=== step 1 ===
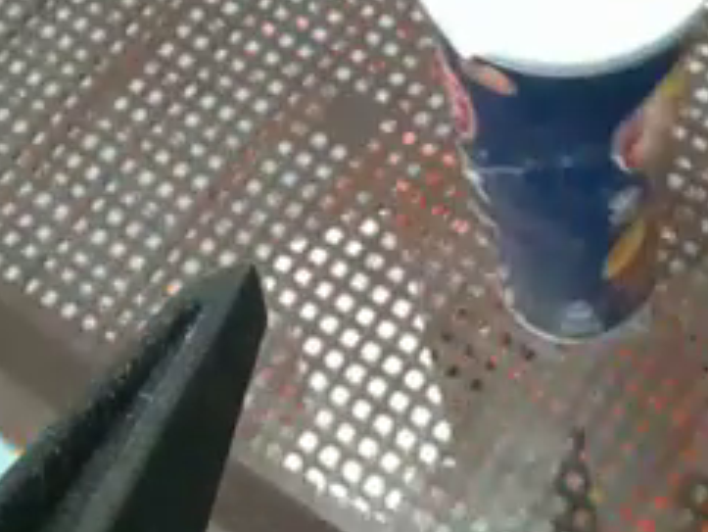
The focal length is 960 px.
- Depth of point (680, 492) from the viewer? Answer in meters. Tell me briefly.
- Along the camera's viewing axis, point (680, 492) is 0.371 metres out.
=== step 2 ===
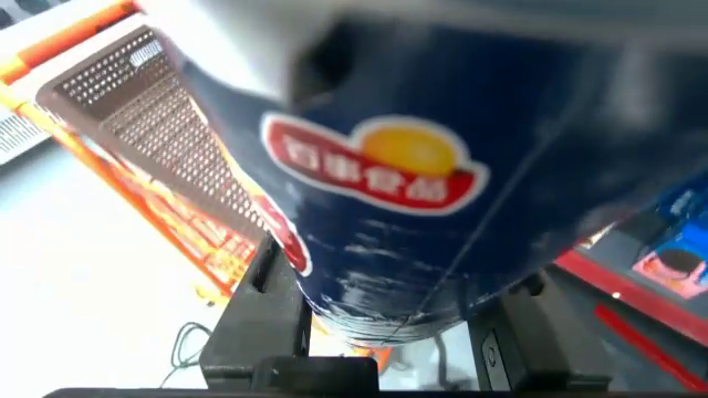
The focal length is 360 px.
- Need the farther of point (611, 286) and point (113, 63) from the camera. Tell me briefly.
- Comparing point (113, 63) and point (611, 286), the more distant object is point (611, 286).
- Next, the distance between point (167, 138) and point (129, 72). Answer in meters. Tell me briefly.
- The segment joining point (167, 138) and point (129, 72) has a length of 0.135 metres.
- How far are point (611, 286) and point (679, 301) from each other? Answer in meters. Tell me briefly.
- The direct distance between point (611, 286) and point (679, 301) works out to 0.098 metres.
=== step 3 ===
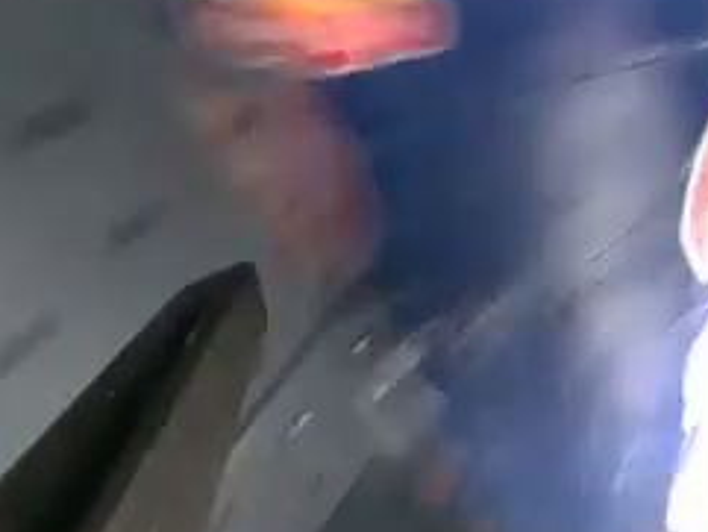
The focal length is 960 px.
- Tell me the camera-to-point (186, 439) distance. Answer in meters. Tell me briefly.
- From the lens, point (186, 439) is about 0.106 metres away.
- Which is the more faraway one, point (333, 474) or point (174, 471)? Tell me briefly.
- Comparing point (333, 474) with point (174, 471), the object at greater depth is point (333, 474).
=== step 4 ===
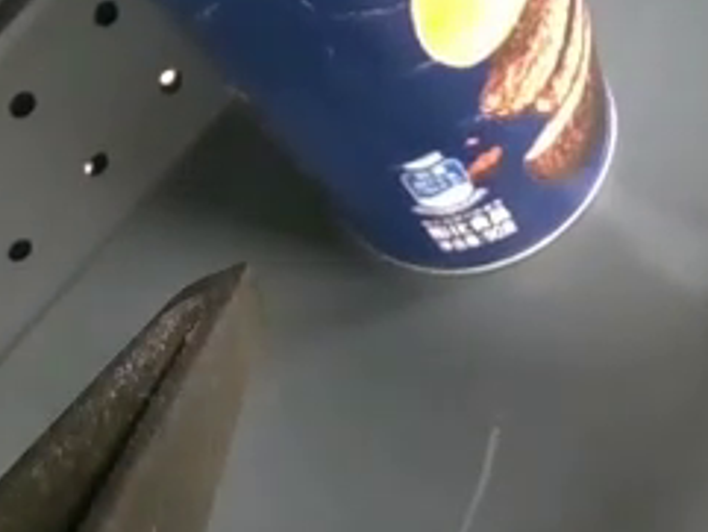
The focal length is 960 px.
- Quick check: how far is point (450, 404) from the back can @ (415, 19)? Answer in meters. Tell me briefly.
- The 3D distance between point (450, 404) and the back can @ (415, 19) comes to 0.087 metres.
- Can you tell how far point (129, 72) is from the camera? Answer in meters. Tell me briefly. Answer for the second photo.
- The depth of point (129, 72) is 0.549 metres.
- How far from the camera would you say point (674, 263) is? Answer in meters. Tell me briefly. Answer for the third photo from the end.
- Looking through the camera, point (674, 263) is about 0.580 metres away.
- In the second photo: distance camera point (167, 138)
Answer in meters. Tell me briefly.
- The depth of point (167, 138) is 0.516 metres.
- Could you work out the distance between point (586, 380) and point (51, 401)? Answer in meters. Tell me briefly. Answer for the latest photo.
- Measured point to point, point (586, 380) and point (51, 401) are 0.119 metres apart.
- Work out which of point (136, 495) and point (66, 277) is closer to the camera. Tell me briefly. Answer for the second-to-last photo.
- Of point (66, 277) and point (136, 495), the one nearer the lens is point (136, 495).
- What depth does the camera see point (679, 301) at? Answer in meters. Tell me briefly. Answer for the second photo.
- Measured from the camera, point (679, 301) is 0.615 metres away.
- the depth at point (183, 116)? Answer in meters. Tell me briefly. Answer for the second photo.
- The estimated depth of point (183, 116) from the camera is 0.544 metres.
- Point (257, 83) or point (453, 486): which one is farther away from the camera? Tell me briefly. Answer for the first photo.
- Given point (257, 83) and point (453, 486), the farther one from the lens is point (257, 83).
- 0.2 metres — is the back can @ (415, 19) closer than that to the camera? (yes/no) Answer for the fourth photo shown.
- Yes.
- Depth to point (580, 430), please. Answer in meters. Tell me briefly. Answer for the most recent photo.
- Point (580, 430) is at a depth of 0.187 metres.
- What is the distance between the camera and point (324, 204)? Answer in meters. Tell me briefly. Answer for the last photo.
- The range from the camera to point (324, 204) is 0.229 metres.
